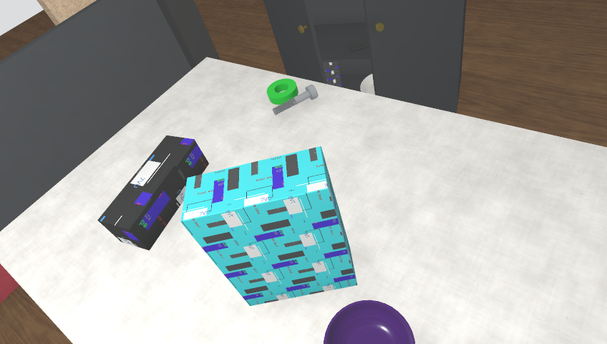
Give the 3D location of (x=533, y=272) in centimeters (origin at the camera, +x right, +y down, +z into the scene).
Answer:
(29.1, 12.7, 49.6)

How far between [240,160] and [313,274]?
0.33 metres

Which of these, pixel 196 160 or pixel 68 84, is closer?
pixel 196 160

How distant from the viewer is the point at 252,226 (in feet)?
1.37

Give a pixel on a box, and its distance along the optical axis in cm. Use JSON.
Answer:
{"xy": [272, 226], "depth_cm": 42.2}

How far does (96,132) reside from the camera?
1017 mm

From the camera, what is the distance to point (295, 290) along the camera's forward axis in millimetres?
534

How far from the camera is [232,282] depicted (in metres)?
0.50

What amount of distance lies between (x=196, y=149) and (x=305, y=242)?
37.3 centimetres

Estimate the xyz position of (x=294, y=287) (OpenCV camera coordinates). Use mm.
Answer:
(-12, 154, 527)

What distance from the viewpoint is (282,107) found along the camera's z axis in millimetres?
811

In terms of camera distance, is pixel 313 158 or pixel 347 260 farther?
pixel 347 260

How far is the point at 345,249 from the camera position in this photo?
1.540 ft

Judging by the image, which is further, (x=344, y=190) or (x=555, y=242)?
(x=344, y=190)

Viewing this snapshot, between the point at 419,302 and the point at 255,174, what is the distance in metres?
0.27

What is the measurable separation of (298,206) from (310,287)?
0.18 metres

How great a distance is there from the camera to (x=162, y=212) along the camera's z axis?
0.68 m

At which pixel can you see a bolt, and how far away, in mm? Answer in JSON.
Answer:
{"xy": [297, 99], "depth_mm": 814}

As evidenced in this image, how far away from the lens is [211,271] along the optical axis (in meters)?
0.61
